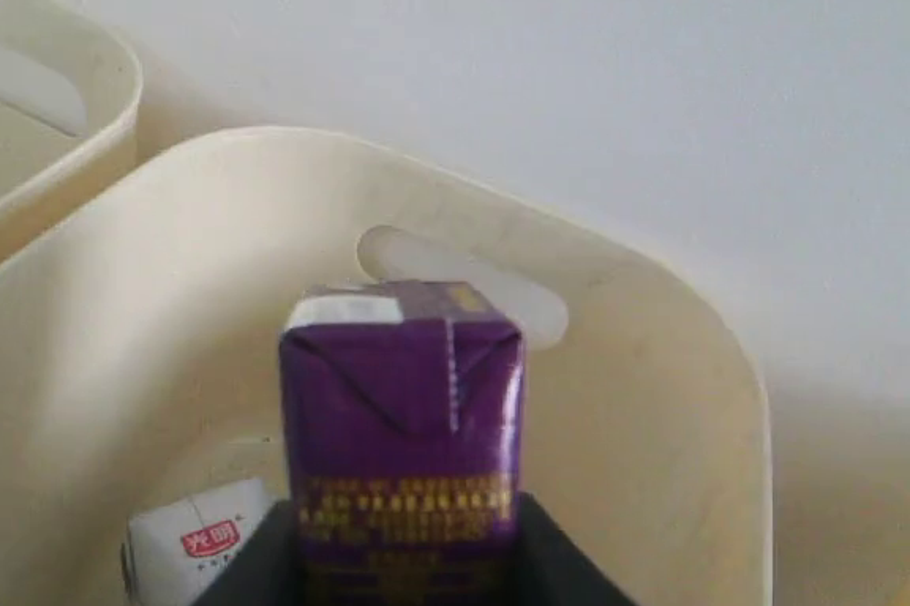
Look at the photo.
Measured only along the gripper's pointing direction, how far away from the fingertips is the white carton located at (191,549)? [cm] 10.1 cm
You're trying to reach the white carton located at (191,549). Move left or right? Left
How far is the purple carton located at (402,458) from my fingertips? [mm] 41 mm
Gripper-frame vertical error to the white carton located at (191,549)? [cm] Down by 7.0 cm
